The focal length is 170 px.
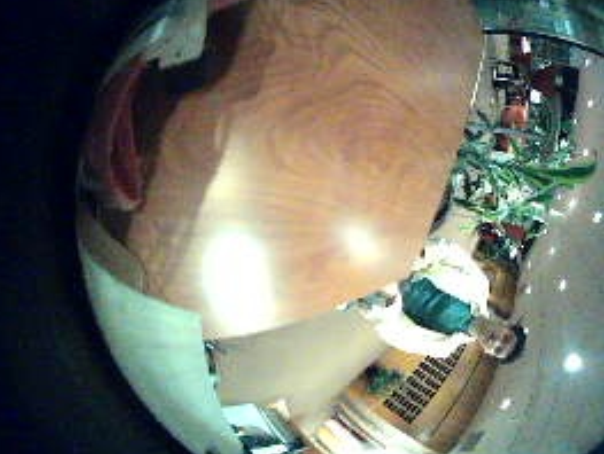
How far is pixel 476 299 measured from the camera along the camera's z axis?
455 mm

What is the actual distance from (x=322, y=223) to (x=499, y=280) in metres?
7.707

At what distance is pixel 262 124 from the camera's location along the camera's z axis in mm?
106

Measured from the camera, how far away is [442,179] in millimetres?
216

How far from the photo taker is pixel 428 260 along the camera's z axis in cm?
60.5

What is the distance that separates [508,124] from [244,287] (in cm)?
511.5

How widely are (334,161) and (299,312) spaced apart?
0.168m

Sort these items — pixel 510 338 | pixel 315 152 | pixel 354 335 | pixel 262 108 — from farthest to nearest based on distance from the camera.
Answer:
1. pixel 354 335
2. pixel 510 338
3. pixel 315 152
4. pixel 262 108

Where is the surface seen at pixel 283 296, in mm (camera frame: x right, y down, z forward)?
(-22, 69, 179)

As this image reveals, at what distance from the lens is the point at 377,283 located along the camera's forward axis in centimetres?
25.4

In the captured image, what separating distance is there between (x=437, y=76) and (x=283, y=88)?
0.199 metres

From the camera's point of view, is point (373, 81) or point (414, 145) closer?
point (373, 81)

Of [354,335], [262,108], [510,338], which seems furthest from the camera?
[354,335]

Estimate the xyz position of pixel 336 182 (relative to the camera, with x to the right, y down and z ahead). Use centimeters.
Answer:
(2.8, -3.8, 14.5)

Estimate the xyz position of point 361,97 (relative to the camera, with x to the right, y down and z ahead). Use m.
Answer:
(0.039, -0.107, 0.114)

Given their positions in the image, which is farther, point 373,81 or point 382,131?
point 382,131

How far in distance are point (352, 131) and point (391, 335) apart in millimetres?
794

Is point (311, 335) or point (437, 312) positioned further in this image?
point (311, 335)

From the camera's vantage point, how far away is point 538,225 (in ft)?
5.430

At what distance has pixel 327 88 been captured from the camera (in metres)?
0.104

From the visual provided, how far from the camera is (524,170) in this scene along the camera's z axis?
17.9 centimetres

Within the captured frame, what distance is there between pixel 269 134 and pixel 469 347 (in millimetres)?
6016

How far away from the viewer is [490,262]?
377.6 centimetres
